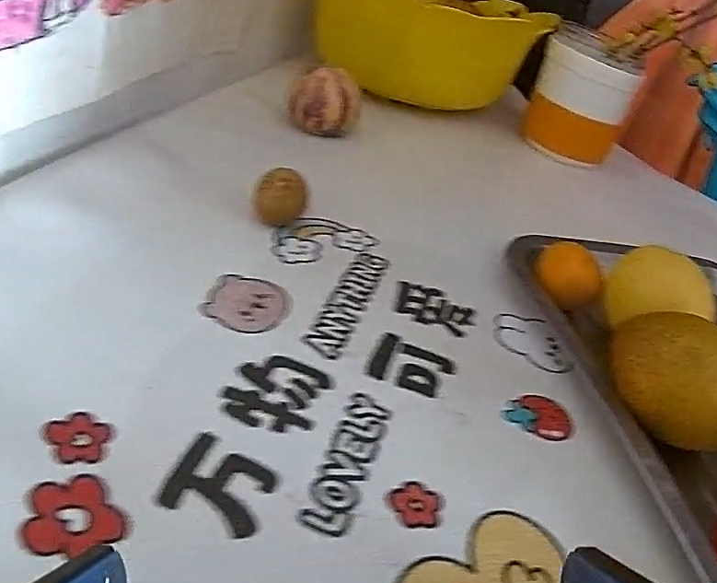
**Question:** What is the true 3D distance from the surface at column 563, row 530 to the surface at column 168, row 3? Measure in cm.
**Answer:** 33.7 cm

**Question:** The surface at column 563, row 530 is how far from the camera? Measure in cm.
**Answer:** 21.4 cm

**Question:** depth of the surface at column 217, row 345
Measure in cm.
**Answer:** 24.7 cm

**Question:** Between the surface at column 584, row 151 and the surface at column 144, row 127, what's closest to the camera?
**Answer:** the surface at column 144, row 127

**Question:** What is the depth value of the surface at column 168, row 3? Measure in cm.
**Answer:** 35.8 cm

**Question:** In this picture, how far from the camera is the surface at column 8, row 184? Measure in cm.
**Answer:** 28.8 cm

